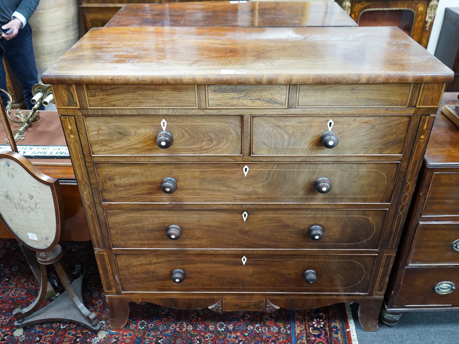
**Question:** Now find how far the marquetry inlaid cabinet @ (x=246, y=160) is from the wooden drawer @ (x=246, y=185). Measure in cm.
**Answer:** 9.7

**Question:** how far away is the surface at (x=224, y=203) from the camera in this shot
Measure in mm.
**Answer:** 1761

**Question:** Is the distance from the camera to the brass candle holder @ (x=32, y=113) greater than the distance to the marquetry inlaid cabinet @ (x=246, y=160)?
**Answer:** Yes.

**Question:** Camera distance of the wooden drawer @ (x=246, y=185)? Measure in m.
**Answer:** 1.720

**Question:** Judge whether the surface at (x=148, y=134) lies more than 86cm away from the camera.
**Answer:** Yes.

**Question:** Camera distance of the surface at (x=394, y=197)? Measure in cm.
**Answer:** 172.1

